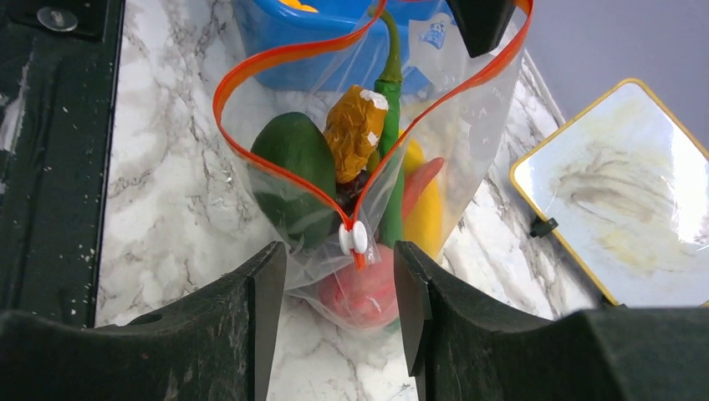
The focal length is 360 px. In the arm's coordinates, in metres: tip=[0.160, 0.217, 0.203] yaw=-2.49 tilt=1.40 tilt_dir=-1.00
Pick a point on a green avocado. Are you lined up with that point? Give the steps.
Green avocado: at (288, 144)
Going straight down, the gripper lands at: (250, 327)
Error right in the picture ≈ -0.014 m (measured parallel to the ground, though from here the point appears right of the landing spot)
Error up in the picture ≈ 0.087 m
Picture right, in the arm's axes = (cos(yaw), sin(yaw)) = (cos(-2.49), sin(-2.49)) = (-0.795, -0.606)
Picture up, in the arm's axes = (-sin(yaw), cos(yaw)) = (0.606, -0.795)
Move = error right × picture right + error up × picture up = -0.014 × (-0.795, -0.606) + 0.087 × (0.606, -0.795) = (0.064, -0.061) m
Goal = tip + move = (0.160, 0.217) + (0.064, -0.061) = (0.224, 0.156) m
Length of the move = √(0.064² + (-0.061)²) = 0.088 m
Lined up (within 0.02 m)? 0.088 ≥ 0.02, so no
